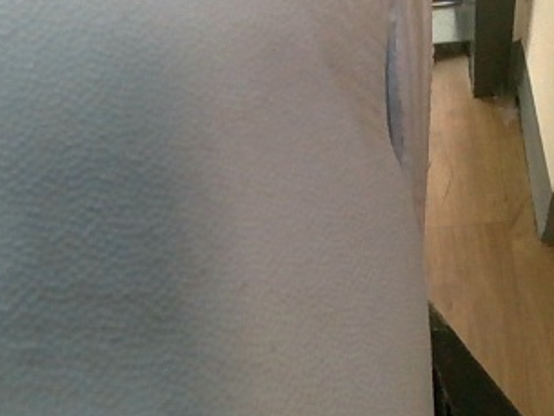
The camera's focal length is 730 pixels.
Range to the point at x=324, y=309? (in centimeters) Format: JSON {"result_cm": 6.4}
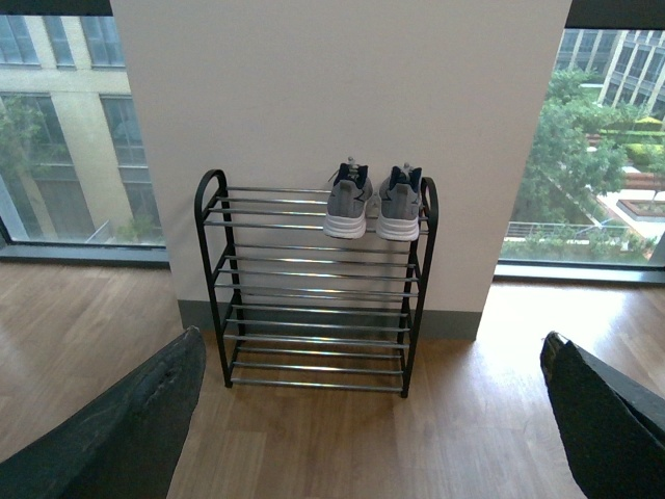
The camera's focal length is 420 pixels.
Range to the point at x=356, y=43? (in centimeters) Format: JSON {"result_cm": 78.7}
